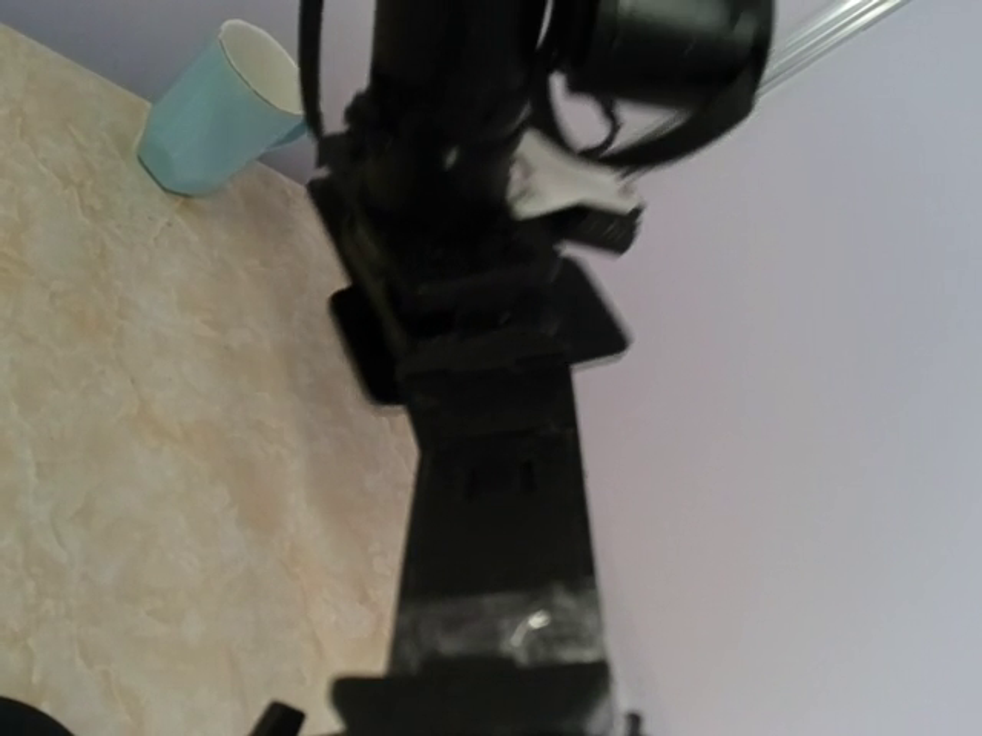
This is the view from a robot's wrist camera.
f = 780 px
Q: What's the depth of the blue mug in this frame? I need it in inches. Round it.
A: 18 inches
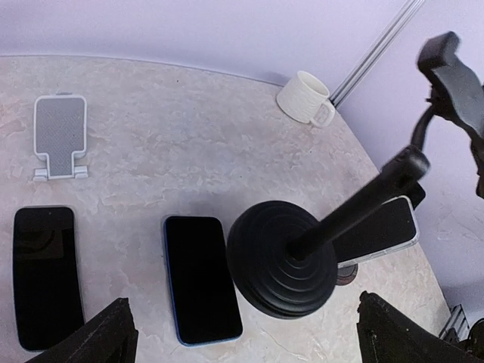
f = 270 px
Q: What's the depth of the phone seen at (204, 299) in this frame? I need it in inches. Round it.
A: 10 inches
